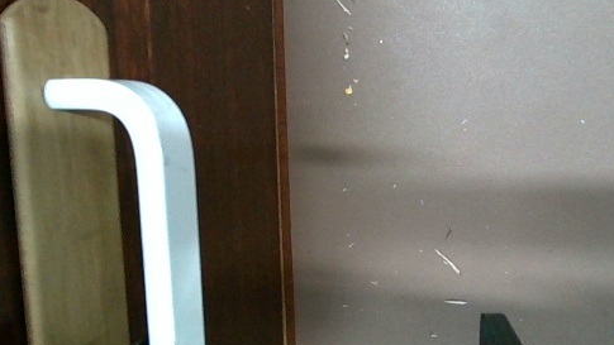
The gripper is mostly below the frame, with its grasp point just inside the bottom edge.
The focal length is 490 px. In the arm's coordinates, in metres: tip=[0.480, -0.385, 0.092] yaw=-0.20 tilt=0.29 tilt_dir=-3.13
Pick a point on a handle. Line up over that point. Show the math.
Handle: pixel (167, 254)
Going straight down, the gripper lands at: (402, 234)
Offset right in the picture: about -0.022 m
Offset up in the picture: about 0.043 m, after correcting for the viewing angle (in raw pixels, the point is below the landing spot)
Picture right, in the arm's axes = (cos(yaw), sin(yaw)) = (cos(-0.20), sin(-0.20)) = (0.980, -0.199)
Picture up, in the arm's axes = (-sin(yaw), cos(yaw)) = (0.199, 0.980)
Move = offset right * picture right + offset up * picture up = -0.022 * (0.980, -0.199) + 0.043 * (0.199, 0.980) = (-0.013, 0.047) m
Goal = tip + move = (0.480, -0.385) + (-0.013, 0.047) = (0.467, -0.338) m
Distance to move = sqrt((-0.013)^2 + 0.047^2) = 0.049 m
Already lined up (within 0.02 m)? 0.049 >= 0.02, so no
